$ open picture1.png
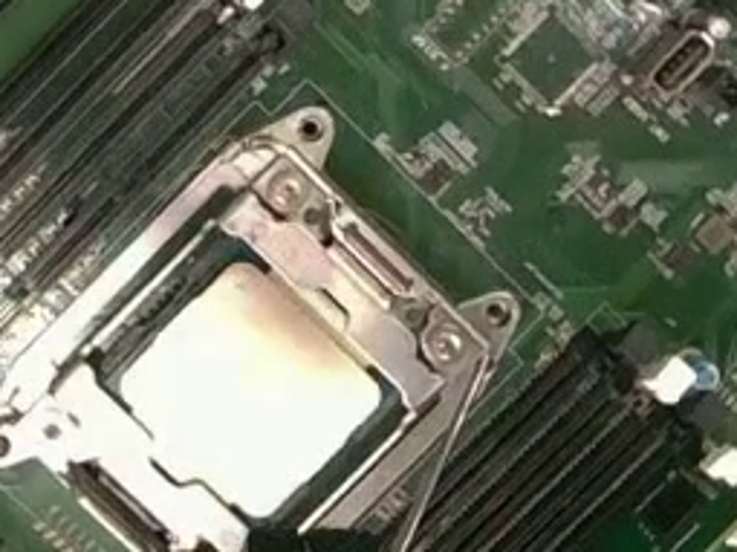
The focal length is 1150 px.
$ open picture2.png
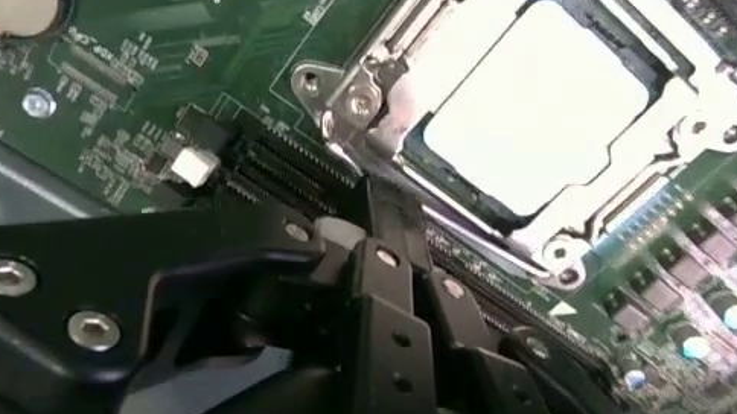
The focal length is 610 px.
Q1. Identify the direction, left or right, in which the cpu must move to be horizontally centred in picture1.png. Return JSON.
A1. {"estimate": "right"}

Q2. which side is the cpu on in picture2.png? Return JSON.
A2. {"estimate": "right"}

